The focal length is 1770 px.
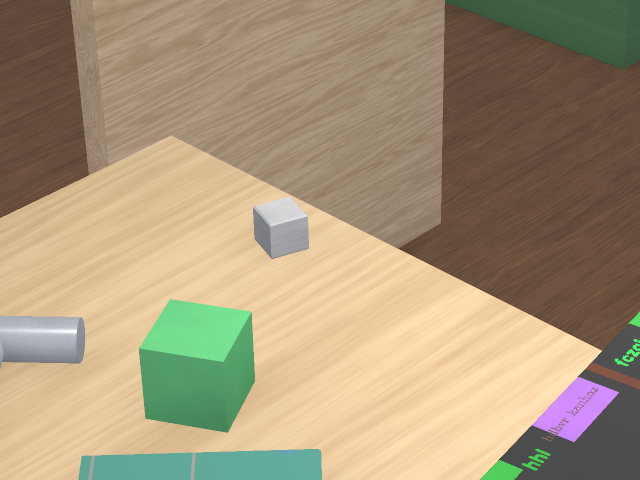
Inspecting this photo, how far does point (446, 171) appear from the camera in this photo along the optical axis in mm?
2727

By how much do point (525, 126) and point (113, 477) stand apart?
199.3 cm

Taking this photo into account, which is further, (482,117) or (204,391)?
(482,117)

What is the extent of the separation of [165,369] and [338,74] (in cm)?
136.8

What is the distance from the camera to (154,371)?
96.5cm

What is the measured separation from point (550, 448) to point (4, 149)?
2.280 metres

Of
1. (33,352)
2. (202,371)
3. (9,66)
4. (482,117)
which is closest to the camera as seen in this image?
(202,371)

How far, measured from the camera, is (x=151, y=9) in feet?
6.594

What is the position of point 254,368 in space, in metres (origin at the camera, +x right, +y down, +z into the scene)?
(-0.037, 0.073, 1.008)

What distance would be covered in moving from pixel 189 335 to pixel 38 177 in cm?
181.4

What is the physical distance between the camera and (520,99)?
2.918 meters

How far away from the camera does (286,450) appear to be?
3.073ft

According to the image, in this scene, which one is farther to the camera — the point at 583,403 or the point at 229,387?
the point at 229,387

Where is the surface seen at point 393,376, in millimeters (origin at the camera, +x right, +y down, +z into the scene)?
(42, 78, 1014)

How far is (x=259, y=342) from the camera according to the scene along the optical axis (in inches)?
41.12

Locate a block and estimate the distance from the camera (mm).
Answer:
(281, 227), 1109 mm

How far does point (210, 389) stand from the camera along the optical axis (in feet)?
3.151

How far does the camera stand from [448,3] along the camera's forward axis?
323.5 cm
